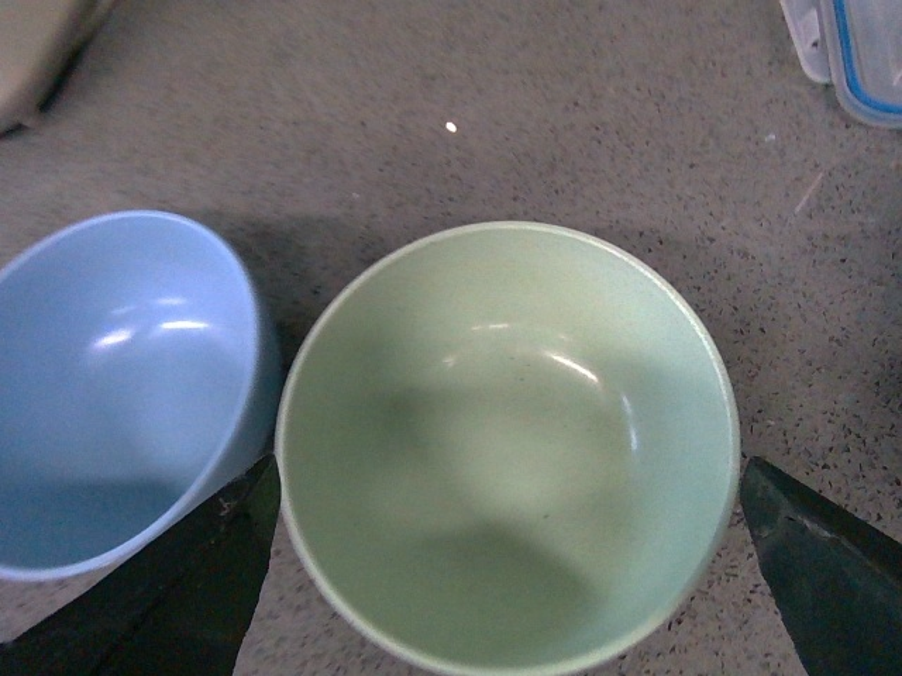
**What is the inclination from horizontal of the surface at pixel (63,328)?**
69 degrees.

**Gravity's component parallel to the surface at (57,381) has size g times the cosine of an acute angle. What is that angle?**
31 degrees.

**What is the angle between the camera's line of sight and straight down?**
25 degrees.

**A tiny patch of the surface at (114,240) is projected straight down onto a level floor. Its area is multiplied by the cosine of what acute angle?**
66 degrees.

